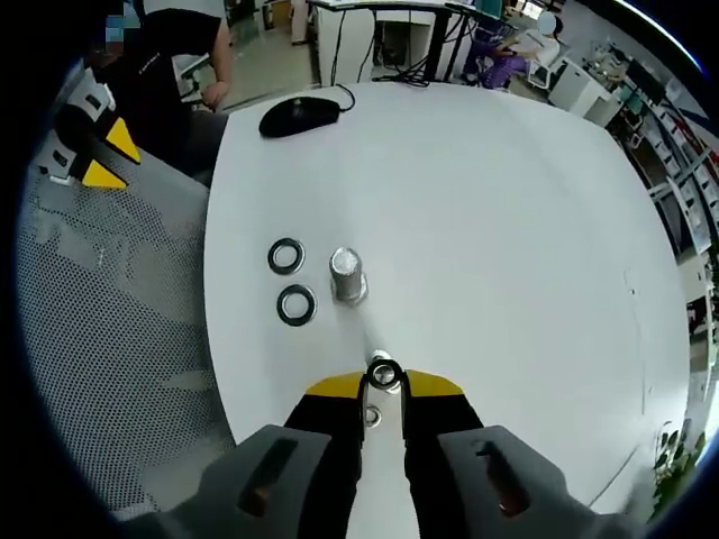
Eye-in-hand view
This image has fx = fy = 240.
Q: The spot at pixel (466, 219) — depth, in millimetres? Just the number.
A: 231
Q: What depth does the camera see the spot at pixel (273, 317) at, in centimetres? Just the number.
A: 18.8
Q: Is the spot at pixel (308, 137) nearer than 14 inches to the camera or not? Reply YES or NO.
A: YES.
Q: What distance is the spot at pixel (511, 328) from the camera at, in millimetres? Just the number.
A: 195
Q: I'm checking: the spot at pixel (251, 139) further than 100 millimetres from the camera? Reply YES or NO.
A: YES.
